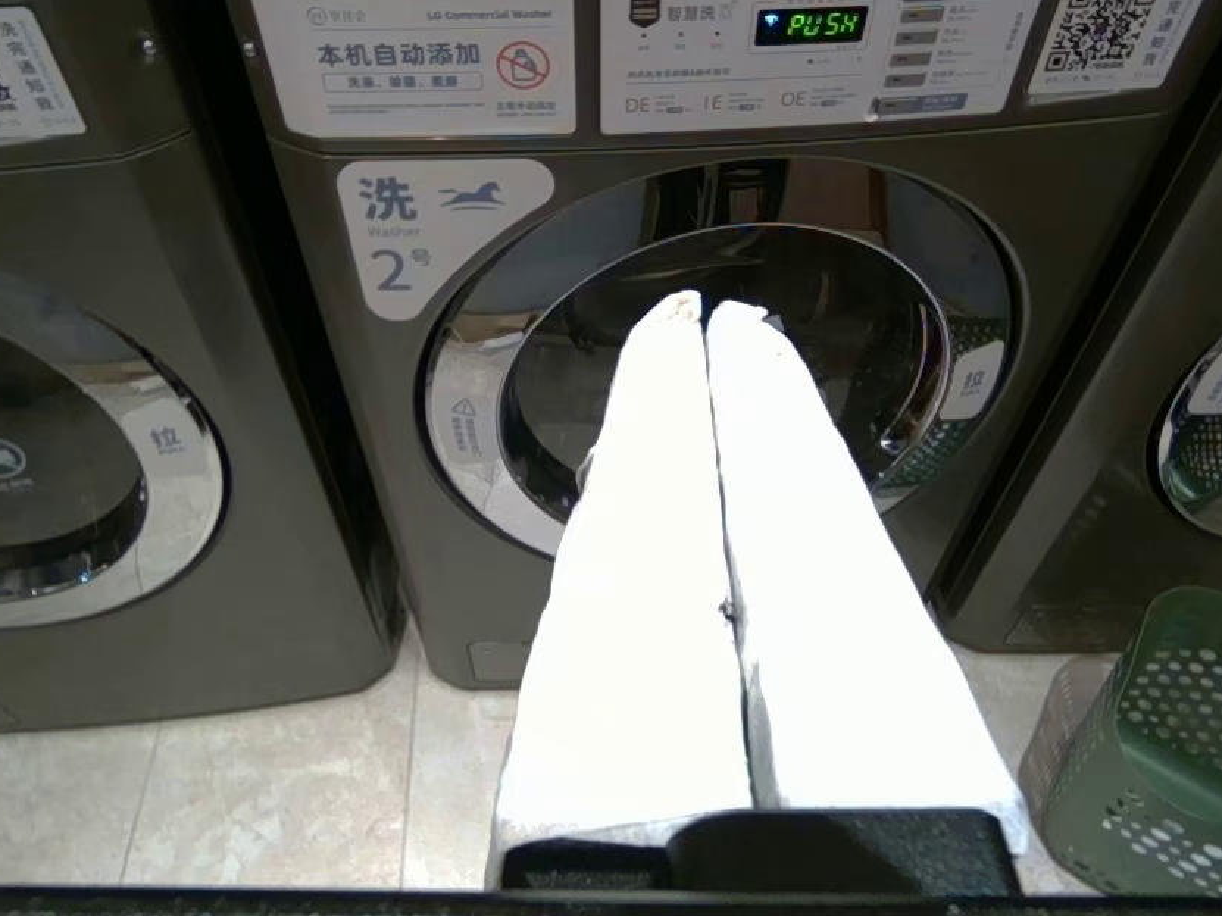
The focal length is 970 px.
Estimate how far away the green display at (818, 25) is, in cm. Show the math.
Physical size: about 6.9 cm
Edge pixels: (756, 28), (864, 24)
Size in pixels = sqrt((864 - 756)^2 + (28 - 24)^2) = 108 px
Depth = focal length * physical size / size in pixels = 970 * 6.9 / 108 = 62.0 cm
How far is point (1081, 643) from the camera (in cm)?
131.7
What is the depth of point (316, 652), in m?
1.189
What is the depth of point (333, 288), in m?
0.750
